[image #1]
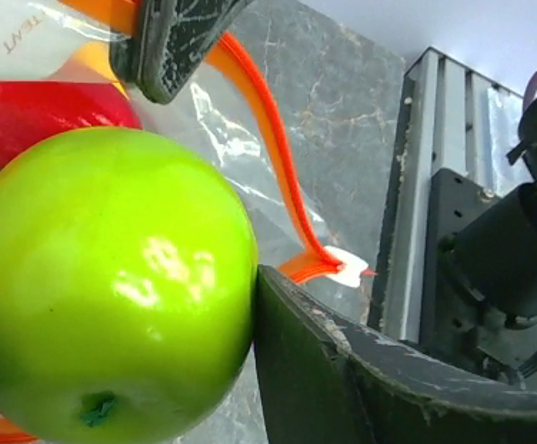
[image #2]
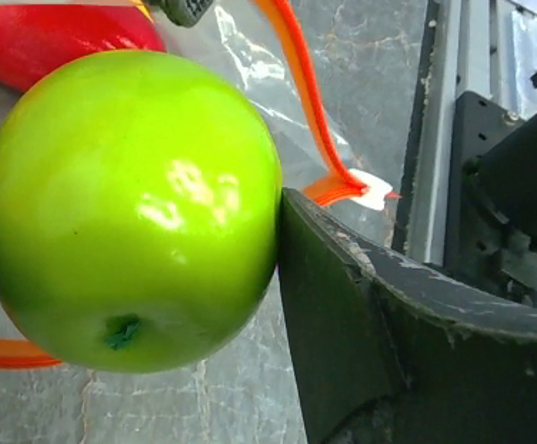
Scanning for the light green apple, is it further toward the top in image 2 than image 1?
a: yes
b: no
a
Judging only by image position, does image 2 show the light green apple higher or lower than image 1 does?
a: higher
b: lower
a
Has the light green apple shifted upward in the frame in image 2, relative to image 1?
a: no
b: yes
b
